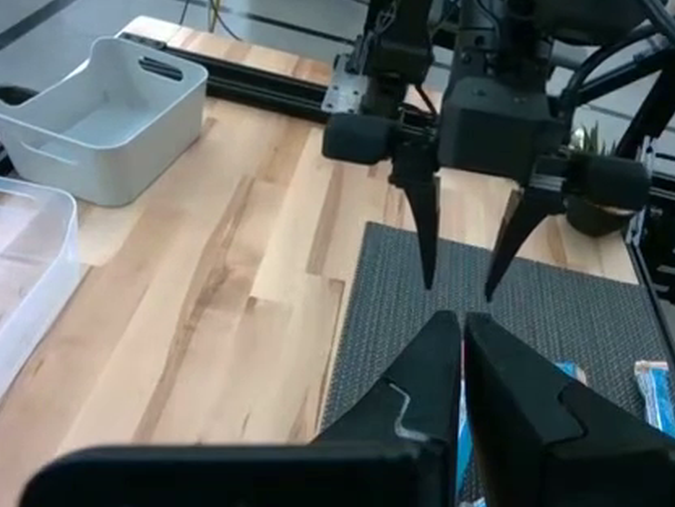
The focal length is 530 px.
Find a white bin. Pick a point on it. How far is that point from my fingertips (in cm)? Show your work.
Where the fingertips would meet: pixel (461, 334), depth ~ 11.0 cm
White bin: pixel (86, 158), depth ~ 48.7 cm
Ahead = object depth - fingertip depth = 48.7 - 11.0 = 37.7 cm
Right of the fingertips ~ -31.5 cm
Down from the fingertips ~ -9.7 cm
Straight-line distance = sqrt(ahead**2 + right**2 + down**2) = sqrt(37.7**2 + (-31.5)**2 + (-9.7)**2) = 50.1 cm
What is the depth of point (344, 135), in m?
0.300
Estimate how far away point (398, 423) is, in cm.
6.2
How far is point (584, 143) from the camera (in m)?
0.670
